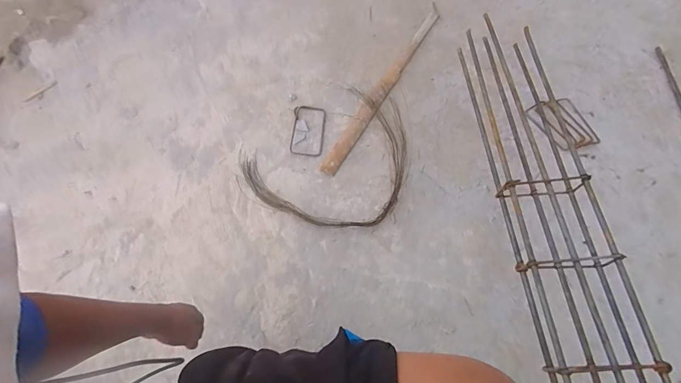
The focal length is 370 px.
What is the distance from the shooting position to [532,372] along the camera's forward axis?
2.447 feet

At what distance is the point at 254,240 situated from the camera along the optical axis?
3.034 feet

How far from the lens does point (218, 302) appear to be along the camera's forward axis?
85.0 cm

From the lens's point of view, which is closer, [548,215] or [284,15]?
[548,215]

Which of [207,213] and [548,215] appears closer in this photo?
[548,215]

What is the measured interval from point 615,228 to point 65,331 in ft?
3.519

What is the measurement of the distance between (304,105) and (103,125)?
2.194 feet

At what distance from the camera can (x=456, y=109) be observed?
104.6 centimetres

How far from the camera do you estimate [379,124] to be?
103.8 centimetres

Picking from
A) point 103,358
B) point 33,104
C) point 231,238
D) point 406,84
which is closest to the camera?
point 103,358

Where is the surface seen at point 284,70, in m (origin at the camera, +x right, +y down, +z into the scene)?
(-0.171, -0.374, 1.155)

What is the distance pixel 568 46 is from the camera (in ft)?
3.744

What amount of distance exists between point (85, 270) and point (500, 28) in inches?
54.47

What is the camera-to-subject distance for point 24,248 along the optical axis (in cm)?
97.6

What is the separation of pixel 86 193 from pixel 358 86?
0.827 meters

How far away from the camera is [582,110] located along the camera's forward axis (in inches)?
40.11

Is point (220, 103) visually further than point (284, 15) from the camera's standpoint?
No

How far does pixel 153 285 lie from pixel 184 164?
1.175 ft

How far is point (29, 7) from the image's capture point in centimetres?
144.3

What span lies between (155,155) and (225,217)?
0.346 m

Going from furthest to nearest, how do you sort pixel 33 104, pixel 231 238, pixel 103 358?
pixel 33 104 > pixel 231 238 > pixel 103 358

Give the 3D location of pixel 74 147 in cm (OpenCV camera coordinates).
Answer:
(-82.4, -13.6, 116.0)

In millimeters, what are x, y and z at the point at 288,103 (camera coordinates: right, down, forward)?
(-153, -259, 1098)
